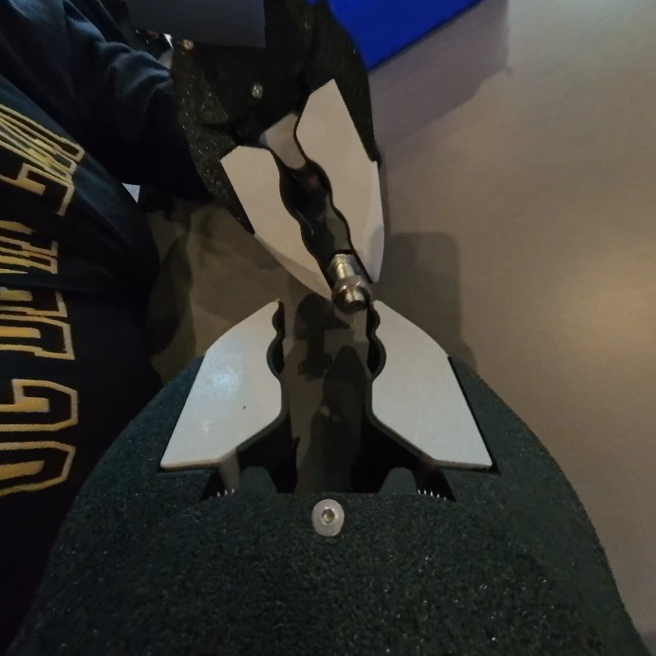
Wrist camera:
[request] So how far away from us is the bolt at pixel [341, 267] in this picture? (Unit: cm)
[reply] 14.0 centimetres
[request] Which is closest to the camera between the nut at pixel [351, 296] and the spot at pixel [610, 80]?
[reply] The nut at pixel [351, 296]
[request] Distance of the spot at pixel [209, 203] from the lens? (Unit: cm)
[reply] 26.9 centimetres
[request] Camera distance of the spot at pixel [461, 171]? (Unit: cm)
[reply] 19.9 centimetres
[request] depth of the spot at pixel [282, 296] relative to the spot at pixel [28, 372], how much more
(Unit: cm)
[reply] 8.2 centimetres
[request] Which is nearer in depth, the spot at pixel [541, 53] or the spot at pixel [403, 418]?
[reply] The spot at pixel [403, 418]
